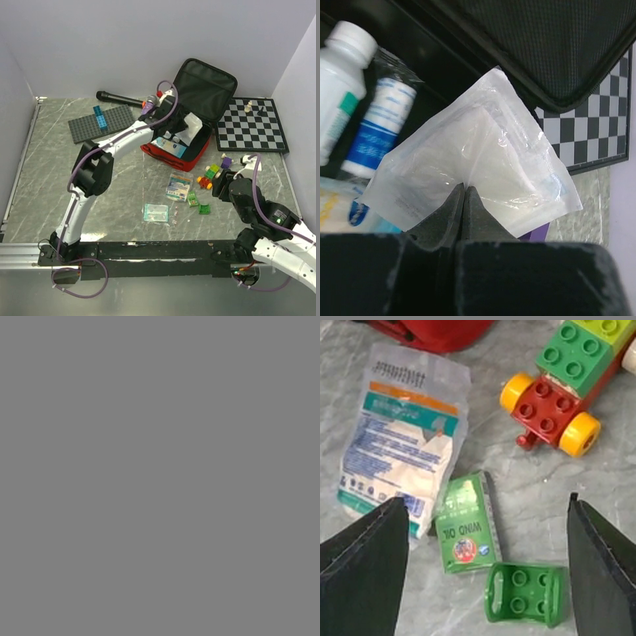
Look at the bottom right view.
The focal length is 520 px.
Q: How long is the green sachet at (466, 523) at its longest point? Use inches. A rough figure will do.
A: I'd put the green sachet at (466, 523) at 2 inches.
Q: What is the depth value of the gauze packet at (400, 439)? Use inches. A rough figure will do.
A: The camera is 14 inches from the gauze packet at (400, 439).
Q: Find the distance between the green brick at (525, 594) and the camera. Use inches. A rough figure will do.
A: 12 inches or so.
